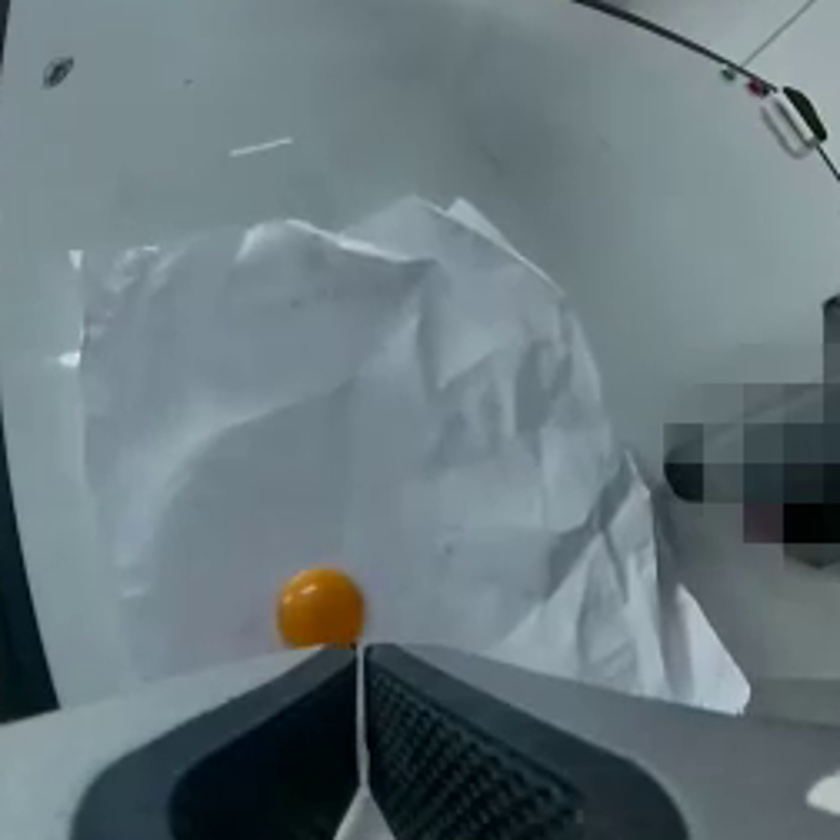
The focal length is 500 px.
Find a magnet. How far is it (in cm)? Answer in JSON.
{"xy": [325, 611], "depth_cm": 16.0}
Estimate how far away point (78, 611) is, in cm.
14.3
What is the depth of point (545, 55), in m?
0.384
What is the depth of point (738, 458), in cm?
17.2
